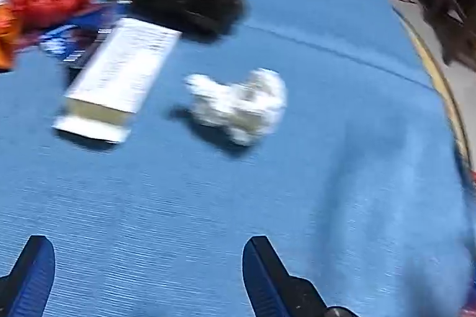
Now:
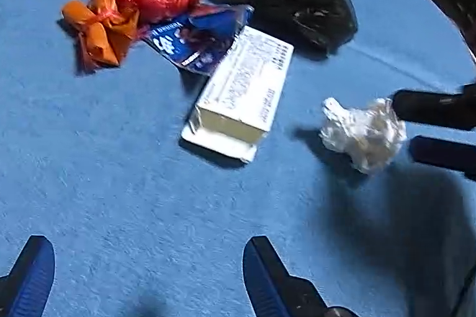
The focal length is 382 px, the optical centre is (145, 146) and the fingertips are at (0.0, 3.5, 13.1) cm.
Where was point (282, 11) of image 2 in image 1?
[167, 0]
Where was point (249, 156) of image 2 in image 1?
[117, 137]
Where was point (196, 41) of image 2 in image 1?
[85, 39]
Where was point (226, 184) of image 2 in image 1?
[93, 165]
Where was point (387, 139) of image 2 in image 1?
[259, 108]
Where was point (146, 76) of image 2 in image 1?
[33, 76]
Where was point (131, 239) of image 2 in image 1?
[9, 222]
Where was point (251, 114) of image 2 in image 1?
[116, 98]
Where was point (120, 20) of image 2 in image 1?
[6, 29]
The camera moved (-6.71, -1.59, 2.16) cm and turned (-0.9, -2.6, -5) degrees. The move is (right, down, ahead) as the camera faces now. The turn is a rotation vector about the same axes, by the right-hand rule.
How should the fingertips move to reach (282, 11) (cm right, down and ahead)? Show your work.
Match in image 1: (167, 0)
Lens distortion: too large to triangulate
Estimated depth ~ 28.1 cm
Right of the camera ~ 11.1 cm
Down from the camera ~ -10.9 cm
From the fingertips = (right, down, depth) - fingertips = (11.1, -10.9, 28.1) - (0.0, 3.5, 13.1) = (11.1, -14.4, 15.0) cm
Between the fingers? no
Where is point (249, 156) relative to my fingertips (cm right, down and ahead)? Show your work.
Match in image 1: (117, 137)
Lens distortion: small
With the camera's turn undone = (117, 137) rotated by (0.9, 2.6, 5) degrees = (135, 129)
Parallax in x = 135 - 249 = -114 px
Pixels from centre = 135 - 145 = -10 px
Depth = (focal length * move right - pixels from centre * move ahead) / parallax = (382 * (-6.71) - (-10) * 2.16) / (-114) = (-2563.22 - (-21.6)) / (-114) = -2541.62 / (-114) = 22.3 cm
Right of the camera = (x - centre x) * depth / focal length = (249 - 145) * 22.3 / 382 = 6.1 cm
Down from the camera = (y - centre y) * depth / focal length = (156 - 146) * 22.3 / 382 = 0.6 cm
From the fingertips = (right, down, depth) - fingertips = (6.1, 0.6, 22.3) - (0.0, 3.5, 13.1) = (6.1, -2.9, 9.2) cm
Between the fingers? no
